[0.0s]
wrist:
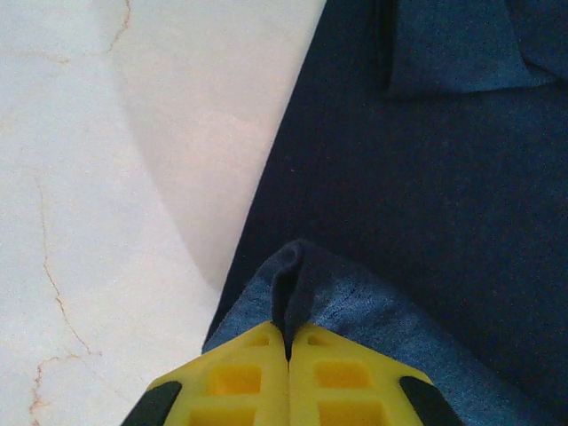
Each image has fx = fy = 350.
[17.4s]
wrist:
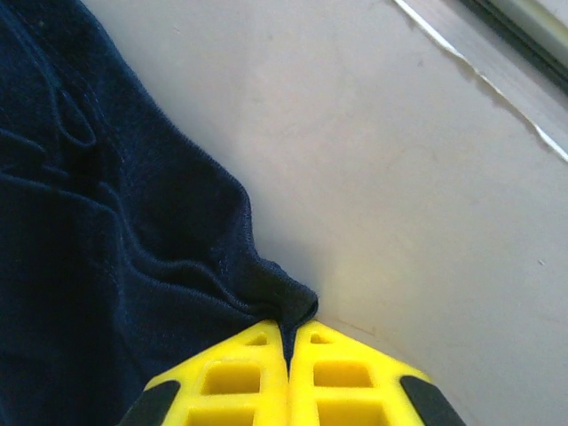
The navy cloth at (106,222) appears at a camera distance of four inches.
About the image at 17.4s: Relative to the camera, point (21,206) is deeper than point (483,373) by one inch.
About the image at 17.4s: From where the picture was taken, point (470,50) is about three inches away.
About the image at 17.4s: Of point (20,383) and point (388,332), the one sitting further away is point (20,383).
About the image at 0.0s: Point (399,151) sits six inches from the camera.
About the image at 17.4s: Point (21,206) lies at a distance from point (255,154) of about three inches.
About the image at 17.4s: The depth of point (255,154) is three inches.
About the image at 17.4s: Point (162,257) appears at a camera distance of four inches.
